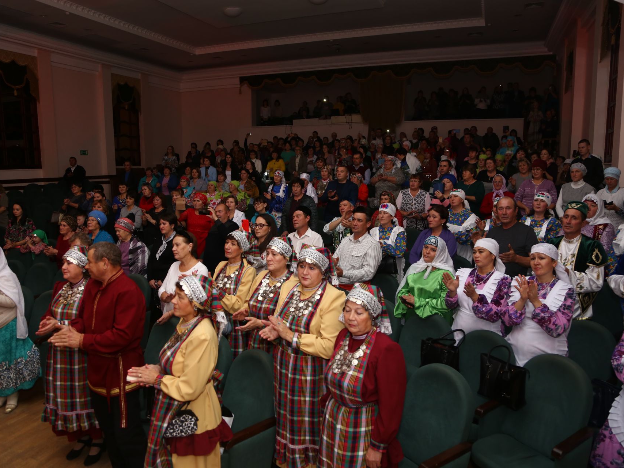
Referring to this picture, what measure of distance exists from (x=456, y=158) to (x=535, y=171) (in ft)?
17.4

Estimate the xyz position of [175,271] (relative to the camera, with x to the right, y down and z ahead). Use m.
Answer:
(-1.01, 0.27, 3.46)

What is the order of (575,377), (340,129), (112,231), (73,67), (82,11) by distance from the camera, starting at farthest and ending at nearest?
(340,129), (73,67), (82,11), (112,231), (575,377)

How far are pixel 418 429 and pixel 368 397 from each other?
424 millimetres

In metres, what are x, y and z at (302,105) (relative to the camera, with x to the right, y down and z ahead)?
(-0.34, -4.47, 16.25)

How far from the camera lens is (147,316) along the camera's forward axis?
3.72 metres

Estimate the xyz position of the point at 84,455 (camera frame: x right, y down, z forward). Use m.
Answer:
(-1.50, 1.46, 3.08)

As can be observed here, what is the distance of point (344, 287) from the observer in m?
3.96

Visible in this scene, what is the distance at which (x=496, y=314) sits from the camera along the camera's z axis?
8.99ft

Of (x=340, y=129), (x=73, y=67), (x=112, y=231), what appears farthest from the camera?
(x=340, y=129)

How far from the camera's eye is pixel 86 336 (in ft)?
8.10

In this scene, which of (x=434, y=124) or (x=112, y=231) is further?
(x=434, y=124)

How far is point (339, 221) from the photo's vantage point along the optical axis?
16.1 feet

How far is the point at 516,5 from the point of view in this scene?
8.77 meters

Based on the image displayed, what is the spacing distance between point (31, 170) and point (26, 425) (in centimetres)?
876

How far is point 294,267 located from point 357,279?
1.73 feet

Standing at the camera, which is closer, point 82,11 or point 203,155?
point 82,11

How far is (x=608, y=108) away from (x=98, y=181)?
11239mm

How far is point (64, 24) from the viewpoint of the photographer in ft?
31.3

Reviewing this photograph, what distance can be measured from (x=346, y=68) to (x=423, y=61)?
2.12m

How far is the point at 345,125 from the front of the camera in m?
13.8

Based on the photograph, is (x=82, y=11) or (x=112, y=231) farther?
(x=82, y=11)

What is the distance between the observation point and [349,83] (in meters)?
16.1
